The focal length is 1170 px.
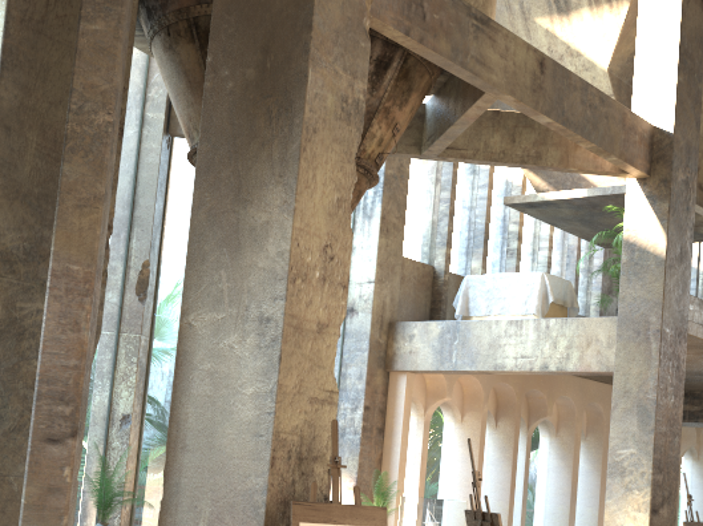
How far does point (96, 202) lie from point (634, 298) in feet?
24.5

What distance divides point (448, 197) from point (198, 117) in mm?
6909

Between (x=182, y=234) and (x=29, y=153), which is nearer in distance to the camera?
(x=29, y=153)

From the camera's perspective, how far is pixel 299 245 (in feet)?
27.1

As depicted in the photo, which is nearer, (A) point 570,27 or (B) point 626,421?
(B) point 626,421

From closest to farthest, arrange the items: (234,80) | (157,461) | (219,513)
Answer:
(219,513), (234,80), (157,461)

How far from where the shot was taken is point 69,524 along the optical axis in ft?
27.9

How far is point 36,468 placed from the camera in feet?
27.7

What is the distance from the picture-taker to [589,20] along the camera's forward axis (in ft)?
54.6

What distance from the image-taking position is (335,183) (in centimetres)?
858

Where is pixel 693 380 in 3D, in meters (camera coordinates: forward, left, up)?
(19.30, -5.79, -1.98)

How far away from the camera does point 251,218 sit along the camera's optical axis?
853cm

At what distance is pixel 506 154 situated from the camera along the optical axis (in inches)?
564

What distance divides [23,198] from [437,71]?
4456mm

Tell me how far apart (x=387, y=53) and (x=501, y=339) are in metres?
5.29

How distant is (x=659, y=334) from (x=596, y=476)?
7.90 metres

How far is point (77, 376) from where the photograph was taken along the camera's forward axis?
28.1ft

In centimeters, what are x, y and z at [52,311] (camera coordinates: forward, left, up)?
(864, 213, -36)

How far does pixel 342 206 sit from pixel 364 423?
8337mm

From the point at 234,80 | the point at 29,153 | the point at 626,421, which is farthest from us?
the point at 626,421

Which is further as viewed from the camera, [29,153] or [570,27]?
[570,27]

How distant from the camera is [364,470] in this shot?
54.0 ft

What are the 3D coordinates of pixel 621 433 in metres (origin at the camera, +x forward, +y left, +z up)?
(13.75, -3.25, -2.05)
